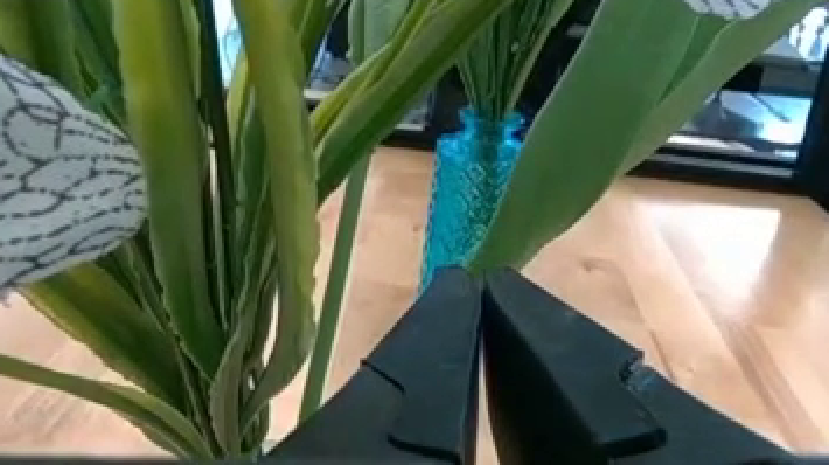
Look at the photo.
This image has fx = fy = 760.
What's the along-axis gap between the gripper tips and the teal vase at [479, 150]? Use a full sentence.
In the gripper's forward direction, the gap from the tips to the teal vase at [479, 150] measures 29.0 cm.
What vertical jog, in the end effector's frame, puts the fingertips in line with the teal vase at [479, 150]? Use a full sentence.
In the gripper frame, the vertical correction needed to align with the teal vase at [479, 150] is 6.7 cm down.
